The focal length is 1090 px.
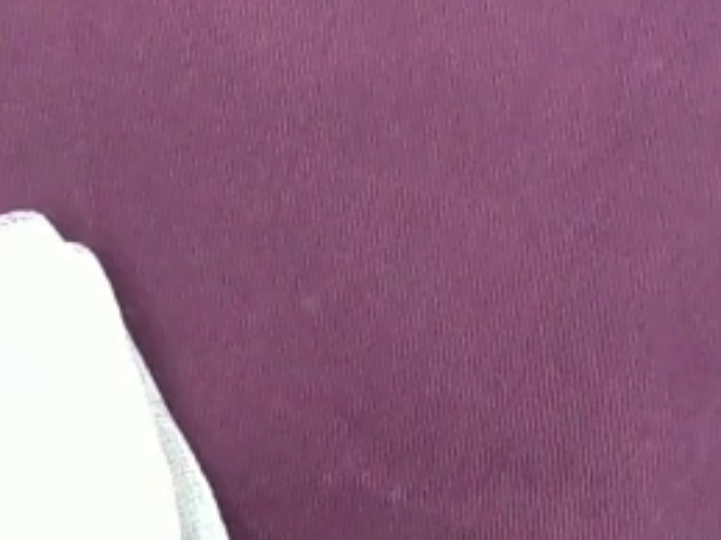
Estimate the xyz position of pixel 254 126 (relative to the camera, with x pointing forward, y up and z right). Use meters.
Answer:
(0.161, 0.020, -0.016)

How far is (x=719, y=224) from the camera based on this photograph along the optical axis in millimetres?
156

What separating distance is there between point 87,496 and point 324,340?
4.1 centimetres

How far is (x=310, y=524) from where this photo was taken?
156 mm

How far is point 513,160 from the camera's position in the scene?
0.519ft

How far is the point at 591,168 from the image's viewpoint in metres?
0.157

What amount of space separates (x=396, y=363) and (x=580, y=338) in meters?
0.025

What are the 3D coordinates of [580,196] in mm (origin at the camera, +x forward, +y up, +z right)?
(157, 10, 30)

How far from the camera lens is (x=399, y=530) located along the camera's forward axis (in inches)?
6.11

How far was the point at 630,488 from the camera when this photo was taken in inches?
6.05

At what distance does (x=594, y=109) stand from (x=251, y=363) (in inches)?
2.31

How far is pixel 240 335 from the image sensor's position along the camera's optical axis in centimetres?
15.8

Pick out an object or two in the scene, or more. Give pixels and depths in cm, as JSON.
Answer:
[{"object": "small folded white gauze", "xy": [9, 438], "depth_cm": 15.2}]

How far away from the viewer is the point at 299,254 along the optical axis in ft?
0.521

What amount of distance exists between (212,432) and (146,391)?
0.038 ft
